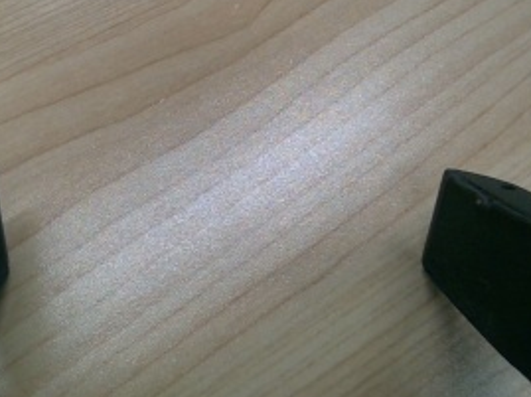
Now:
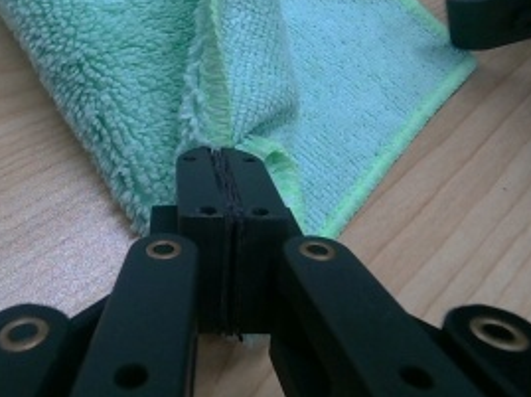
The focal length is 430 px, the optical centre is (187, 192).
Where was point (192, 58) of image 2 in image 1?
out of view
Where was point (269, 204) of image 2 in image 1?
moved
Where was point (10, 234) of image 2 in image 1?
out of view
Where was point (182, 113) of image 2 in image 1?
out of view
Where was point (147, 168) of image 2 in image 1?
out of view
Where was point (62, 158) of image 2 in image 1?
out of view
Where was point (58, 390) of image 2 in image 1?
on the gripper
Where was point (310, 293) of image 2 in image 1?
on the gripper
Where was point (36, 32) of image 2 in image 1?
out of view
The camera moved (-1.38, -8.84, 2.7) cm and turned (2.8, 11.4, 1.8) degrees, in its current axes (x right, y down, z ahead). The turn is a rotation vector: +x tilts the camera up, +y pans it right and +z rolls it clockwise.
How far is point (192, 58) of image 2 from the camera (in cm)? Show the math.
Same point in image 1: out of view, so can't triangulate
Depth by eye ≈ 11.4 cm
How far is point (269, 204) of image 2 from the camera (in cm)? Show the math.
Same point in image 1: it moved, so can't triangulate
Depth by eye ≈ 8.3 cm
